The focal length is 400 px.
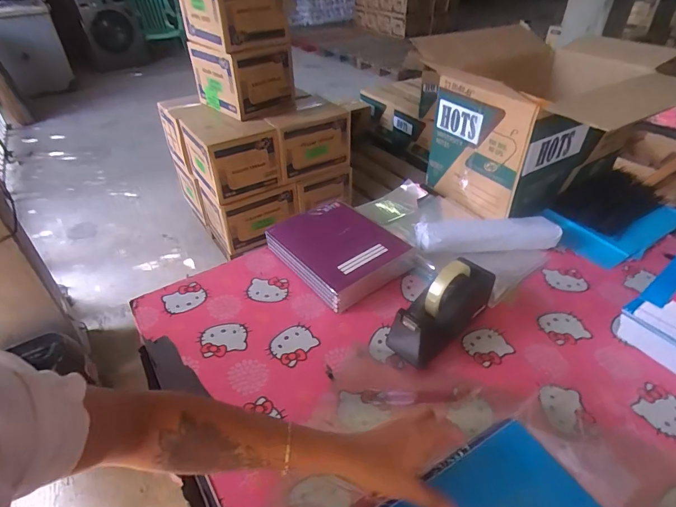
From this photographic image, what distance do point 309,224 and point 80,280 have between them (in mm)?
2008

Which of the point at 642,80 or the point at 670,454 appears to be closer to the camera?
the point at 670,454

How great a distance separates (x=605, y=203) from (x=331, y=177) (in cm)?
151.5

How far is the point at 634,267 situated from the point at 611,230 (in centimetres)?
12.6

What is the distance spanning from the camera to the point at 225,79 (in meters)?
2.088

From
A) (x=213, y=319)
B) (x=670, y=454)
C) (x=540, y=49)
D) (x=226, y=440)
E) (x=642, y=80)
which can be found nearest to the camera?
(x=226, y=440)

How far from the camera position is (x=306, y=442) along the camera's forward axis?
0.424 metres

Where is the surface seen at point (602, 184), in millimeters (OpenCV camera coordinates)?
(717, -187, 1081)

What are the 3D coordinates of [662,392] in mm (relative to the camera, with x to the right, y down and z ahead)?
(512, 219, 631)

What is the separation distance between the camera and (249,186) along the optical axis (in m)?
2.020

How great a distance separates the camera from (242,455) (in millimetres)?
409

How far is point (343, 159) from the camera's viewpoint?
2.335 meters

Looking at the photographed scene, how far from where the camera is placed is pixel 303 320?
749 mm

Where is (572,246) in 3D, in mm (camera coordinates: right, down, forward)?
(555, -17, 945)

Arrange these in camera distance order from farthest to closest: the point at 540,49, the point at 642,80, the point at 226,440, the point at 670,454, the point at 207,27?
the point at 207,27, the point at 540,49, the point at 642,80, the point at 670,454, the point at 226,440

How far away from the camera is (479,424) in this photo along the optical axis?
1.932 feet

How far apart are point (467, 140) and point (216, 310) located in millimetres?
703

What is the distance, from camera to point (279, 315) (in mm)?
765

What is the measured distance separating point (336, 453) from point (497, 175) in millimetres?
743

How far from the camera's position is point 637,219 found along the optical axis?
39.73 inches

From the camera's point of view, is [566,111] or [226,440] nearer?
[226,440]

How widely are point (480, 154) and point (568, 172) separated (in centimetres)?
24.6

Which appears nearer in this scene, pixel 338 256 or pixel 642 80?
pixel 338 256
